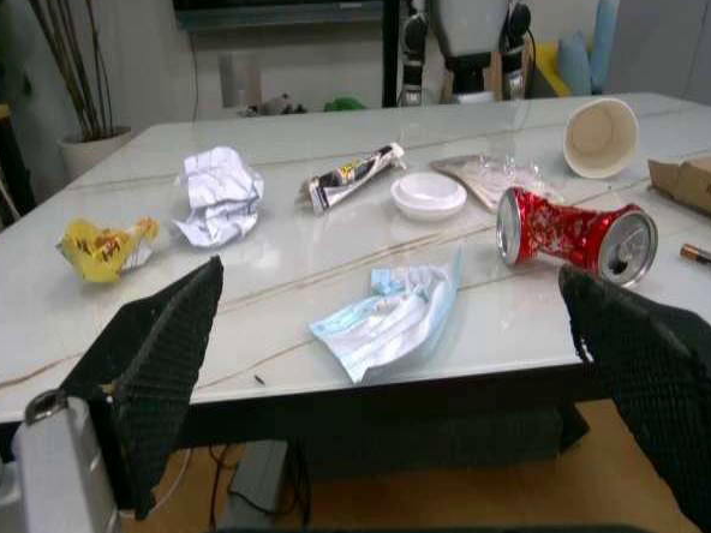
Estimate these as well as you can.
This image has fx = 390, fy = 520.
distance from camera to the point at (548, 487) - 1.141 m
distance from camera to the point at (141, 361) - 0.076 m
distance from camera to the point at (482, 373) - 0.284 m
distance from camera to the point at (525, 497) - 1.121 m
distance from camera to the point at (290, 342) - 0.312 m
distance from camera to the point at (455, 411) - 0.297 m
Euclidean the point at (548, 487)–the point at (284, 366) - 1.135 m
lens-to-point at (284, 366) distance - 0.291 m
